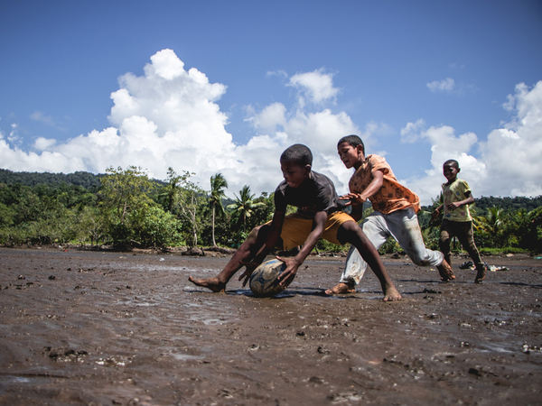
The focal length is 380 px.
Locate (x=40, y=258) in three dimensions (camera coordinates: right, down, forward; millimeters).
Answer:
(-8401, 2022, 13859)

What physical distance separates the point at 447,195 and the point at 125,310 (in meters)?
6.30

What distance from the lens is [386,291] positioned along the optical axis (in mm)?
4199

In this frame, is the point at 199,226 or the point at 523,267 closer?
the point at 523,267

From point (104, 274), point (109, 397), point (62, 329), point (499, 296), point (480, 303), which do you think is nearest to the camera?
point (109, 397)

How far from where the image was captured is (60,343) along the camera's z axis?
6.80ft

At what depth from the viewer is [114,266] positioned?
9789 millimetres

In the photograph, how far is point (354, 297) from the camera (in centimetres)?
437

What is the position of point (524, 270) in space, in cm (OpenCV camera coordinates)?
(874, 232, 1314)

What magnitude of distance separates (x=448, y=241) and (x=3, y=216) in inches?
2674

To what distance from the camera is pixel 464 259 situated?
103ft

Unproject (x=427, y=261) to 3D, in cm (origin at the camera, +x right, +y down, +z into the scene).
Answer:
(214, 80, 520)

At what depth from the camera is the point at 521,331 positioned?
8.47ft

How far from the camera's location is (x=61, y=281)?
5.16 meters

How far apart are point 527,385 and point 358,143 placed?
3.66m

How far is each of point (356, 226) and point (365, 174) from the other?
90 centimetres

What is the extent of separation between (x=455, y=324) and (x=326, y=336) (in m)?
1.11

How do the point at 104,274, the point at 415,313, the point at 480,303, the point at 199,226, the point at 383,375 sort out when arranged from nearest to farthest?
the point at 383,375 → the point at 415,313 → the point at 480,303 → the point at 104,274 → the point at 199,226

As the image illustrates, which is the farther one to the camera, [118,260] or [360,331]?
[118,260]

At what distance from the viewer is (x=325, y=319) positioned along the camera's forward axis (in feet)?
9.48

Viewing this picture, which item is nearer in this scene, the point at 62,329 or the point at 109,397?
the point at 109,397

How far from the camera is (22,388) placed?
144 cm

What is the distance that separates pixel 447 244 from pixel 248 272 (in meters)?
4.53
